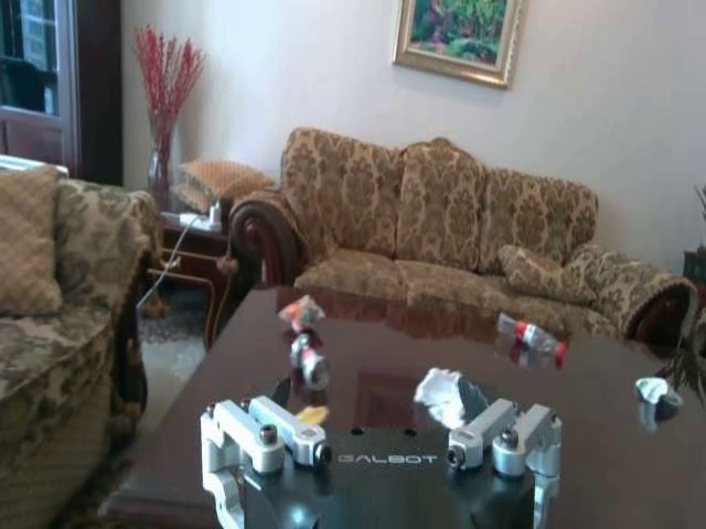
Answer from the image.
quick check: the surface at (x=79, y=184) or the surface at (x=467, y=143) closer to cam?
surface at (x=79, y=184)
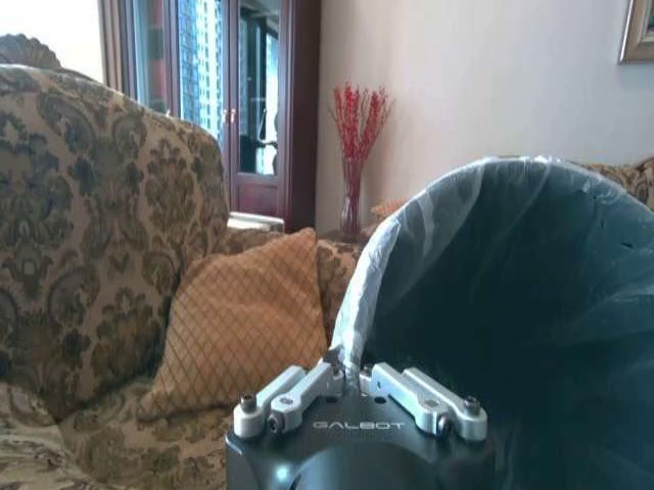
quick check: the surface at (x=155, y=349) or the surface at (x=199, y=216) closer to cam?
surface at (x=155, y=349)
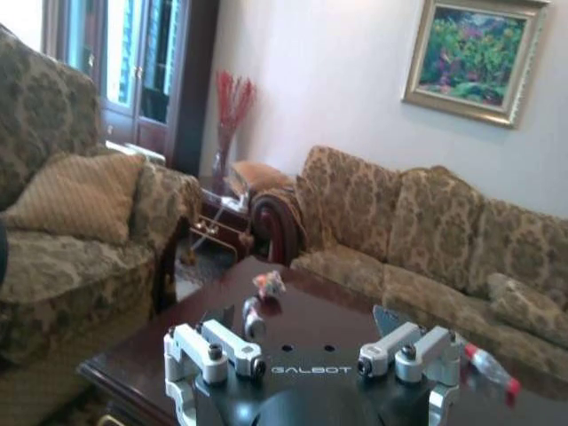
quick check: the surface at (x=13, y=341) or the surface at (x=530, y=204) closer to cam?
surface at (x=13, y=341)
